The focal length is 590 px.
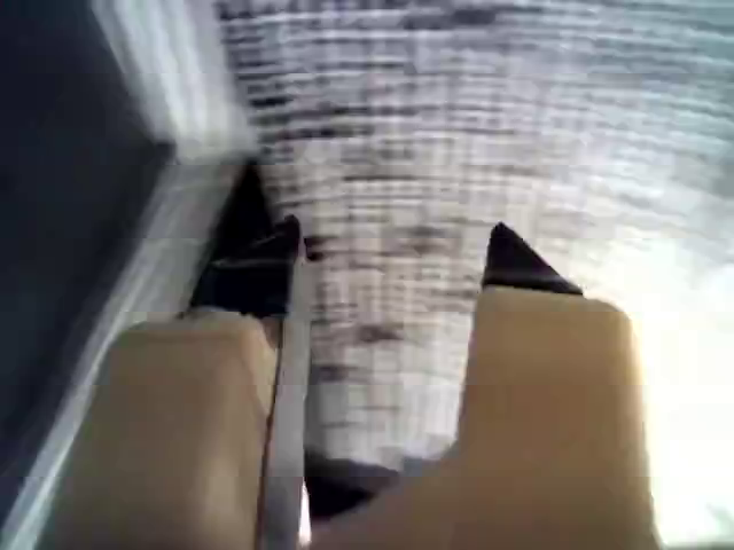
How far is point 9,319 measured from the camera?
324 mm

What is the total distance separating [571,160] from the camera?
59.3 cm

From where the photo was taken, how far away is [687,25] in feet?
1.583

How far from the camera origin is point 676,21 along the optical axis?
0.482m

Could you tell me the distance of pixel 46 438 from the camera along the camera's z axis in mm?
333
